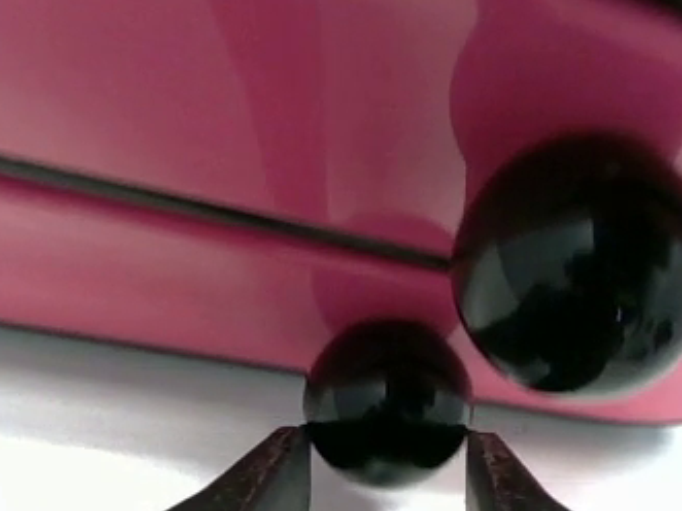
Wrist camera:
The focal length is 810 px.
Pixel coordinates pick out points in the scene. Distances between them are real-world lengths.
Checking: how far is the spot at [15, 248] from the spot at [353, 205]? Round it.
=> About 6 cm
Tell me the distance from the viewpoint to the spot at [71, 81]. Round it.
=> About 10 cm
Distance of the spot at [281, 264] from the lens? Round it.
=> About 13 cm
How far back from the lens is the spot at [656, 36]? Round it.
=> About 8 cm
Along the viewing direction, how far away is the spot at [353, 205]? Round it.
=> About 11 cm
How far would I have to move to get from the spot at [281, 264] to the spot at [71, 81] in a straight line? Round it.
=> About 4 cm
